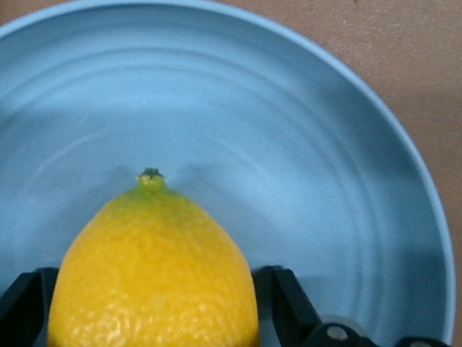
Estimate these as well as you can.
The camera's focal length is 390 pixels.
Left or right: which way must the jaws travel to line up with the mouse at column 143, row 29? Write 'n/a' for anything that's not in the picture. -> n/a
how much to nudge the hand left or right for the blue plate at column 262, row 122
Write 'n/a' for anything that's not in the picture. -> 0.037 m right.
